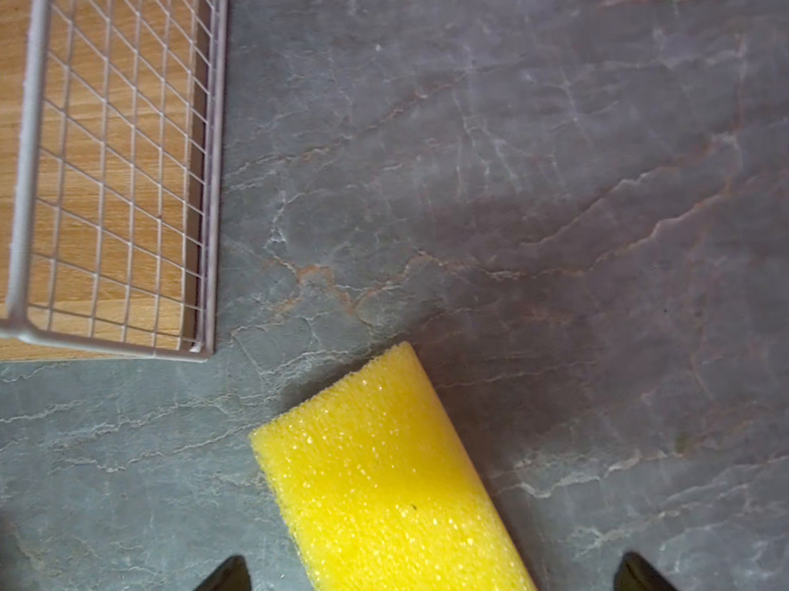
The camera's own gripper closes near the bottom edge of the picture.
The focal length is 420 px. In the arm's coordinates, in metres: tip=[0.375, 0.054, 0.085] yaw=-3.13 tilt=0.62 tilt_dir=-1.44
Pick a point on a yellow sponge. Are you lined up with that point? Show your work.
Yellow sponge: at (417, 574)
Spot straight below the gripper: (433, 525)
Error right in the image: about -0.005 m
Error up in the image: about -0.015 m
Image right, in the arm's axes = (cos(yaw), sin(yaw)) = (cos(-3.13), sin(-3.13)) = (-1.000, -0.012)
Image up, in the arm's axes = (-sin(yaw), cos(yaw)) = (0.012, -1.000)
Move = error right * image right + error up * image up = -0.005 * (-1.000, -0.012) + (-0.015) * (0.012, -1.000) = (0.005, 0.015) m
Target = tip + move = (0.375, 0.054) + (0.005, 0.015) = (0.380, 0.069) m
Length of the move = sqrt(0.005^2 + 0.015^2) = 0.016 m
Lined up (within 0.02 m)? 0.016 < 0.02, so yes
